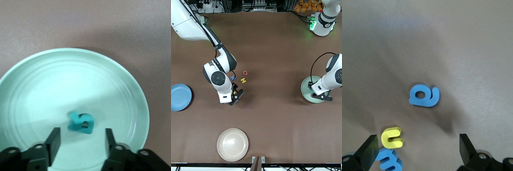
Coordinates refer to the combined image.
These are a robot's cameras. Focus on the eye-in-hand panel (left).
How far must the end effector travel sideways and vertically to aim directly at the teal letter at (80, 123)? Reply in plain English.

Centering the claw on the teal letter at (80, 123) means moving it 0.4 cm left and 1.2 cm up.

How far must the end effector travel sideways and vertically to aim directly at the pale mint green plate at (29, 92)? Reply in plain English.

Centering the claw on the pale mint green plate at (29, 92) means moving it 7.0 cm left and 5.3 cm up.

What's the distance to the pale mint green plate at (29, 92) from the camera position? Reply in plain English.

Along the camera's viewing axis, the pale mint green plate at (29, 92) is 18.0 cm out.

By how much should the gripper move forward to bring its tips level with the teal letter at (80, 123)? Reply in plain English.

The teal letter at (80, 123) lies ahead of the gripper tips, along the gripper axis, by 2.2 cm.

